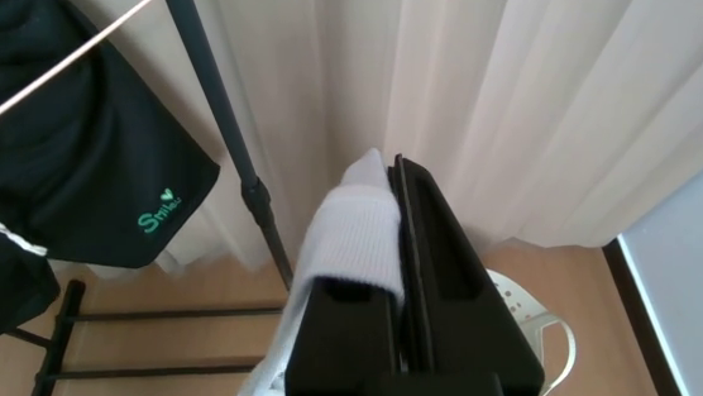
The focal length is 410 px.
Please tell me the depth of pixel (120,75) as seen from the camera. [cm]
around 56.8 cm
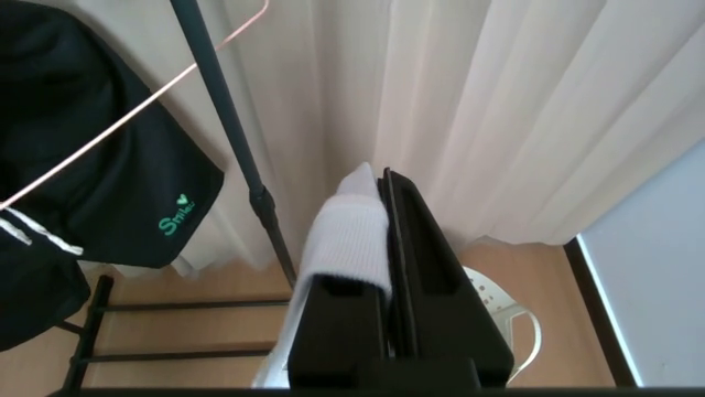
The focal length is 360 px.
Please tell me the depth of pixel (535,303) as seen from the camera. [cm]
around 131.3 cm
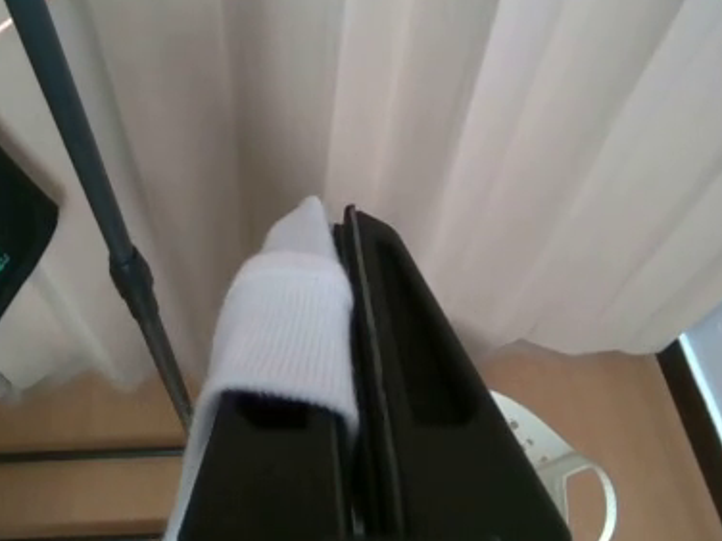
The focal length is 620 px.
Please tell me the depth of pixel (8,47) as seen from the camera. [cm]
around 61.6 cm
